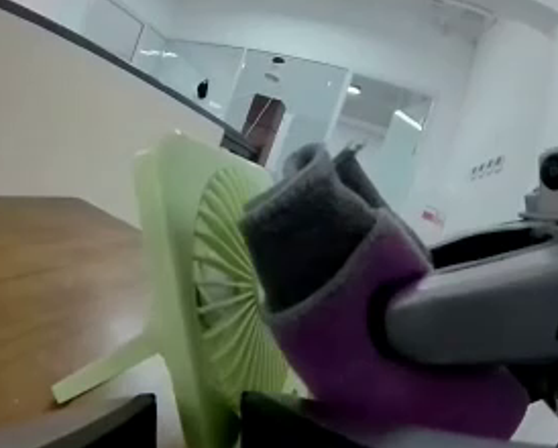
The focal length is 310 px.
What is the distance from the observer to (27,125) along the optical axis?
34.4cm

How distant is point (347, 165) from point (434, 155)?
356.7 cm

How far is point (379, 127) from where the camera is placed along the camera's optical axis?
3.835 meters

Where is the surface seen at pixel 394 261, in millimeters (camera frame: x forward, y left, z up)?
(89, -33, -10)

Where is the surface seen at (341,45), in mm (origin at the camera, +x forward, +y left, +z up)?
(3314, -758, 2007)

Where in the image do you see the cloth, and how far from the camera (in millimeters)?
(349,282), 84 millimeters

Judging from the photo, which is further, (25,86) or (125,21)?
(125,21)

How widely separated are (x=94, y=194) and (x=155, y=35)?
4.153 metres

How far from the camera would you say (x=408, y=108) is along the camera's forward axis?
3609mm

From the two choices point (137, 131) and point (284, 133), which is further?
point (284, 133)

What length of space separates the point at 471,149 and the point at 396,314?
2.806m

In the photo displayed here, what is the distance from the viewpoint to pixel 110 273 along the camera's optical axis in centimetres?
27.8

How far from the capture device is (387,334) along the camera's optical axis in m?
0.089

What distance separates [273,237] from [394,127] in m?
3.949

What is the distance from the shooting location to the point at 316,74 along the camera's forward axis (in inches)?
137.65

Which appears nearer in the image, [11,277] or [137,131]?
[11,277]

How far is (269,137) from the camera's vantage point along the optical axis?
159.3 centimetres

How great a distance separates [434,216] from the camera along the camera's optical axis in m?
2.408
